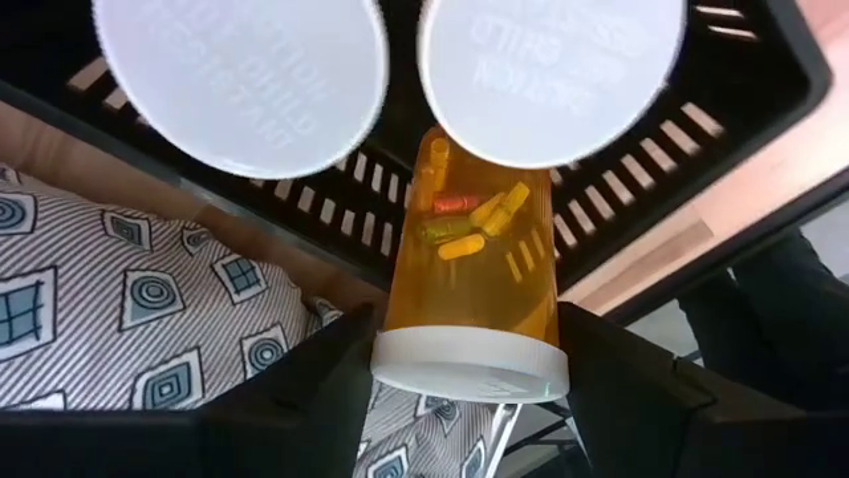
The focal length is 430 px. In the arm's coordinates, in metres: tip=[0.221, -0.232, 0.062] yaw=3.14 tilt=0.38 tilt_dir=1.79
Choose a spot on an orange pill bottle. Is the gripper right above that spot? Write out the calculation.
Orange pill bottle: pixel (474, 259)
Spot straight below the gripper: (467, 318)
Gap right in the image ≈ -0.001 m
Gap up in the image ≈ 0.026 m
Image right, in the arm's axes = (cos(yaw), sin(yaw)) = (cos(3.14), sin(3.14)) = (-1.000, 0.002)
Image up, in the arm's axes = (-sin(yaw), cos(yaw)) = (-0.002, -1.000)
Move = gap right × image right + gap up × image up = -0.001 × (-1.000, 0.002) + 0.026 × (-0.002, -1.000) = (0.001, -0.026) m
Goal = tip + move = (0.221, -0.232) + (0.001, -0.026) = (0.222, -0.258) m
Length of the move = √(0.001² + (-0.026)²) = 0.026 m
Lined up (within 0.02 m)? 0.026 ≥ 0.02, so no
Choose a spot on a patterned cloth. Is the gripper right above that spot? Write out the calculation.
Patterned cloth: pixel (120, 319)
Spot straight below the gripper: (467, 318)
Gap right in the image ≈ -0.090 m
Gap up in the image ≈ 0.000 m
Image right, in the arm's axes = (cos(yaw), sin(yaw)) = (cos(3.14), sin(3.14)) = (-1.000, 0.002)
Image up, in the arm's axes = (-sin(yaw), cos(yaw)) = (-0.002, -1.000)
Move = gap right × image right + gap up × image up = -0.090 × (-1.000, 0.002) + 0.000 × (-0.002, -1.000) = (0.090, 0.000) m
Goal = tip + move = (0.221, -0.232) + (0.090, 0.000) = (0.311, -0.232) m
Length of the move = √(0.090² + 0.000²) = 0.090 m
Lined up (within 0.02 m)? 0.090 ≥ 0.02, so no
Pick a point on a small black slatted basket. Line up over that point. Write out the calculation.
Small black slatted basket: pixel (690, 120)
Spot straight below the gripper: (467, 318)
Gap right in the image ≈ 0.062 m
Gap up in the image ≈ 0.037 m
Image right, in the arm's axes = (cos(yaw), sin(yaw)) = (cos(3.14), sin(3.14)) = (-1.000, 0.002)
Image up, in the arm's axes = (-sin(yaw), cos(yaw)) = (-0.002, -1.000)
Move = gap right × image right + gap up × image up = 0.062 × (-1.000, 0.002) + 0.037 × (-0.002, -1.000) = (-0.062, -0.037) m
Goal = tip + move = (0.221, -0.232) + (-0.062, -0.037) = (0.159, -0.269) m
Length of the move = √((-0.062)² + (-0.037)²) = 0.072 m
Lined up before the move (within 0.02 m)? 0.072 ≥ 0.02, so no
